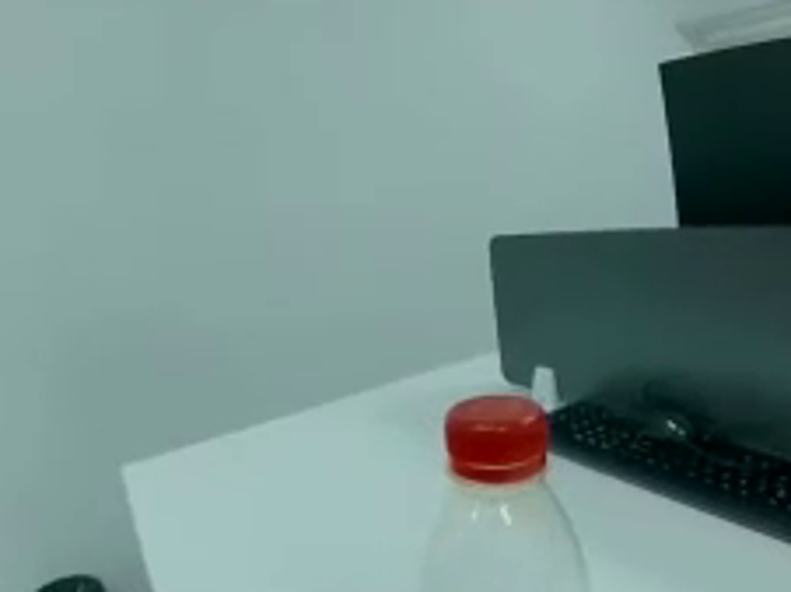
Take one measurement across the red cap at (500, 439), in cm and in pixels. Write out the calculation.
True size ≈ 3.1 cm
Endpoints: (446, 439), (547, 439)
Size in pixels = 547 - 446 = 101 px
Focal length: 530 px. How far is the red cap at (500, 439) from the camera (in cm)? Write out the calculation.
Distance = focal length · true size / size in pixels = 530 · 3.1 / 101 = 16.3 cm
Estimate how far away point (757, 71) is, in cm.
51.7
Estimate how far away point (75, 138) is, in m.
1.105
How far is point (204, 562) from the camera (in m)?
0.490
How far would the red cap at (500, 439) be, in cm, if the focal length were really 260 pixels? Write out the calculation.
Distance = focal length · true size / size in pixels = 260 · 3.1 / 101 = 8.0 cm
